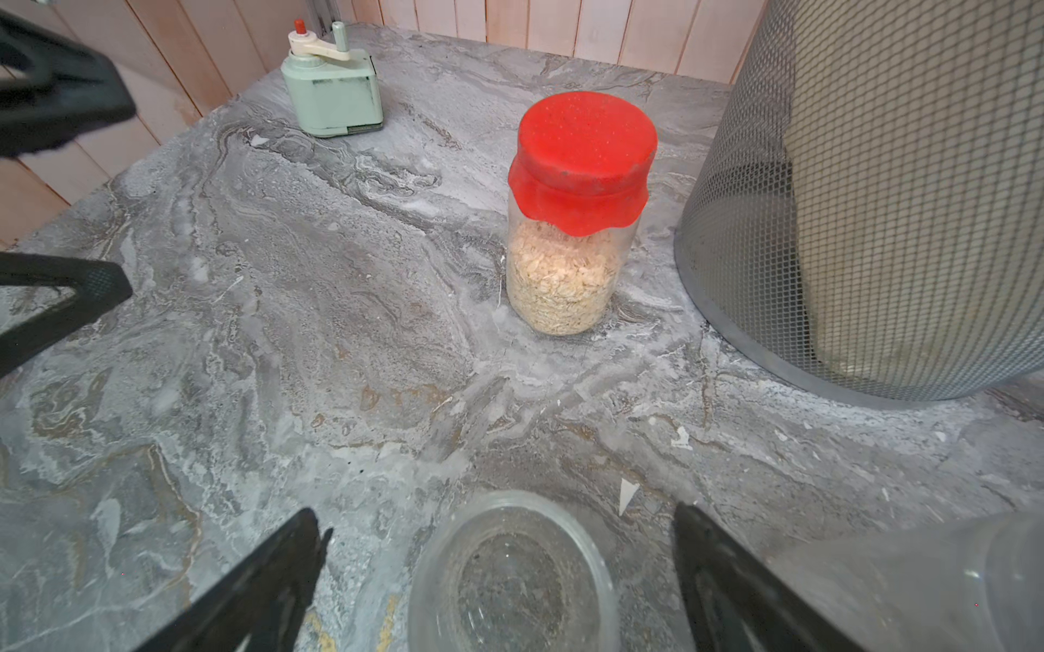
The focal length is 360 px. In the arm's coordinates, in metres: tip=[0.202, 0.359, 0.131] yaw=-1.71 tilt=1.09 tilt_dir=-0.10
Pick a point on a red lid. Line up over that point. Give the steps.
Red lid: pixel (578, 175)
Where the gripper would land: (516, 567)
Gap right in the picture ≈ 0.032 m
Gap up in the picture ≈ 0.126 m
Picture right, in the arm's axes = (cos(yaw), sin(yaw)) = (cos(-1.71), sin(-1.71)) = (-0.139, -0.990)
Picture up, in the arm's axes = (-sin(yaw), cos(yaw)) = (0.990, -0.139)
Move = gap right × picture right + gap up × picture up = 0.032 × (-0.139, -0.990) + 0.126 × (0.990, -0.139) = (0.120, -0.049) m
Target = tip + move = (0.202, 0.359) + (0.120, -0.049) = (0.322, 0.310) m
Length of the move = √(0.120² + (-0.049)²) = 0.130 m
Lined up already (within 0.02 m)? 0.130 ≥ 0.02, so no
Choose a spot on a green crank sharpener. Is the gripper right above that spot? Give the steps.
Green crank sharpener: pixel (328, 73)
Where the gripper would land: (516, 567)
Gap right in the picture ≈ -0.177 m
Gap up in the picture ≈ 0.374 m
Picture right, in the arm's axes = (cos(yaw), sin(yaw)) = (cos(-1.71), sin(-1.71)) = (-0.139, -0.990)
Picture up, in the arm's axes = (-sin(yaw), cos(yaw)) = (0.990, -0.139)
Move = gap right × picture right + gap up × picture up = -0.177 × (-0.139, -0.990) + 0.374 × (0.990, -0.139) = (0.395, 0.123) m
Target = tip + move = (0.202, 0.359) + (0.395, 0.123) = (0.597, 0.482) m
Length of the move = √(0.395² + 0.123²) = 0.414 m
Lined up (within 0.02 m)? 0.414 ≥ 0.02, so no
